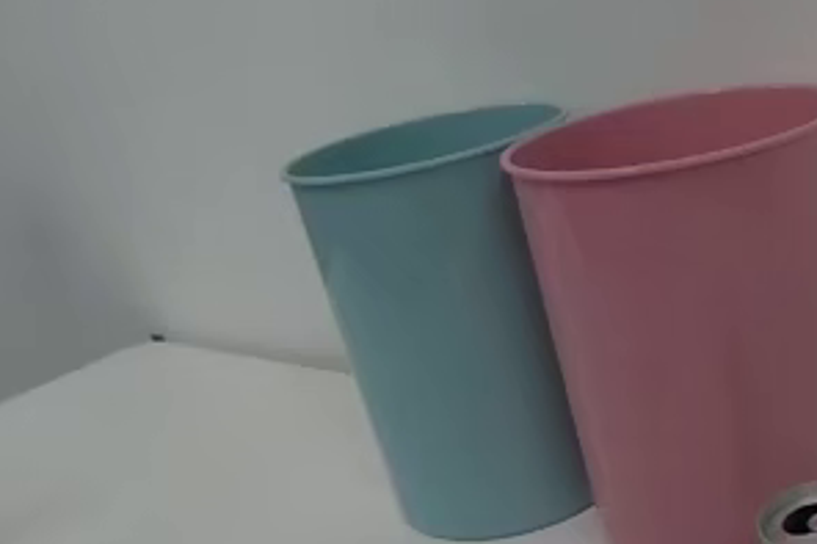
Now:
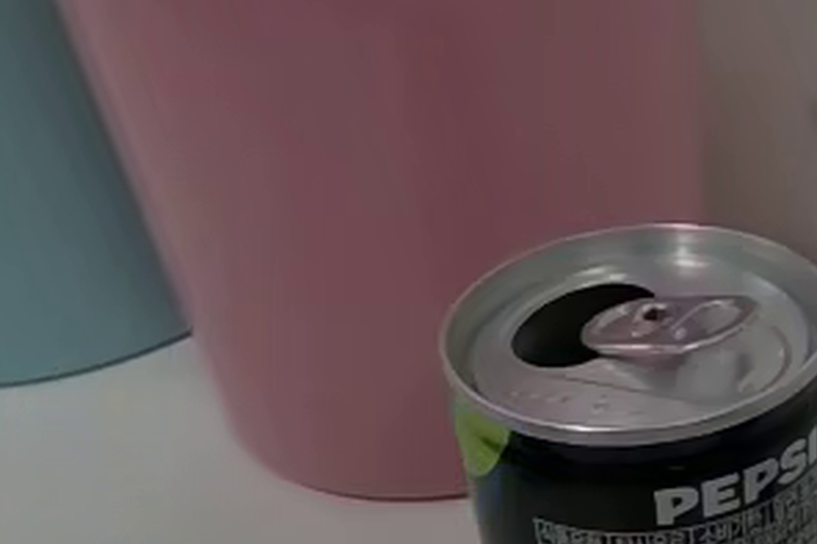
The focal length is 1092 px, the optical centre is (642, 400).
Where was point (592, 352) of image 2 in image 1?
[810, 529]
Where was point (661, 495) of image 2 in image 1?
out of view
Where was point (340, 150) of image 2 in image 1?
[694, 432]
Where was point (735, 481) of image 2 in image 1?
out of view
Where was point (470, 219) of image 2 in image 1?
[751, 462]
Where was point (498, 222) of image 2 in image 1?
[764, 463]
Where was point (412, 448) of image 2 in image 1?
out of view
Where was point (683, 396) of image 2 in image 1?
out of view
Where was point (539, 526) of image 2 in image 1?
out of view
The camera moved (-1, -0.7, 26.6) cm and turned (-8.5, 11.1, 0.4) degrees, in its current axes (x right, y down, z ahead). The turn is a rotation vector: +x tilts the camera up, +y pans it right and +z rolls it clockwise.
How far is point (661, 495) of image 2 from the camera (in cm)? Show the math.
In image 1: out of view, so can't triangulate
Depth ≈ 12.9 cm
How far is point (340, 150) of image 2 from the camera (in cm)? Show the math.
In image 1: (694, 432)
Lens distortion: small
With the camera's turn undone = (694, 432) rotated by (8.5, -11.1, -0.4) degrees = (480, 269)
Disparity in x = 480 - 340 = 140 px
Pixels from centre = 480 - 642 = -162 px
Depth = (focal length × move right - pixels from centre × move ahead) / disparity = (1092 × (-1) - (-162) × 26.6) / 140 = (-1092 - (-4309.2)) / 140 = 3217.2 / 140 = 23.0 cm
